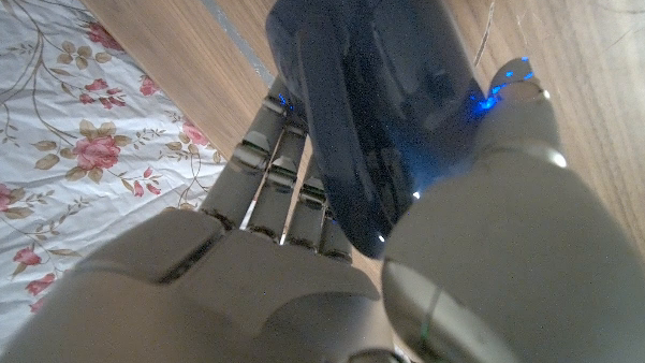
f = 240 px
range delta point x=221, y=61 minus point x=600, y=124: 16 cm.
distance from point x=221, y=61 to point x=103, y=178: 26 cm.
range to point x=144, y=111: 43 cm.
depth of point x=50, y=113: 36 cm.
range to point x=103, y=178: 38 cm.
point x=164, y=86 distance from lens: 43 cm.
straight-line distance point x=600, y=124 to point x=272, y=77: 29 cm.
